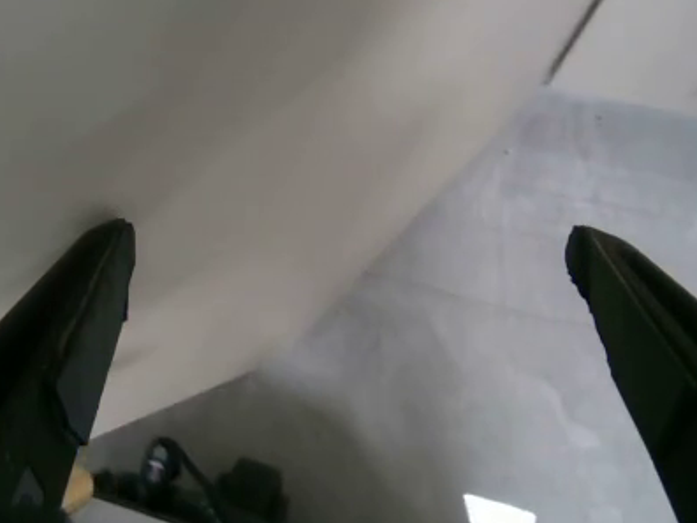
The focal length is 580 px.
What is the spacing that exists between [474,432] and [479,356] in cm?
8.8

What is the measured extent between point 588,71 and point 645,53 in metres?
0.06

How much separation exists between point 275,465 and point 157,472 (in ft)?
0.76

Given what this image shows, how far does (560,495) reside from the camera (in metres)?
0.67

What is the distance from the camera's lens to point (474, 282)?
70.4cm

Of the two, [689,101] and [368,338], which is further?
[368,338]

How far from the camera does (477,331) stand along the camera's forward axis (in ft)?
2.29

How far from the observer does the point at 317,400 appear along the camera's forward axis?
71.4cm

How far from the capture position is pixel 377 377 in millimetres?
708

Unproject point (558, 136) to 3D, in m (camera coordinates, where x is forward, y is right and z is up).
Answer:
(0.709, 0.251, 0.151)

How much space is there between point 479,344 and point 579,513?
0.21 meters

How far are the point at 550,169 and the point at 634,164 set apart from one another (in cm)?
9.5

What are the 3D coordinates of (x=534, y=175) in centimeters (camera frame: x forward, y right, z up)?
(70.8, 22.1, 10.5)

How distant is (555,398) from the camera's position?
68.0cm

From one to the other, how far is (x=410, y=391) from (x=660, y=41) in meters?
0.44

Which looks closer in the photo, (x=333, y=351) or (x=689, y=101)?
(x=689, y=101)

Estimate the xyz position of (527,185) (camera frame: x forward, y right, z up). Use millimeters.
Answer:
(708, 213, 92)

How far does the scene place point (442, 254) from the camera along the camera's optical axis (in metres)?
0.71

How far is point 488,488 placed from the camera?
0.68 m

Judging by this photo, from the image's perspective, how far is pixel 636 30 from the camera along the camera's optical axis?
46.5 centimetres
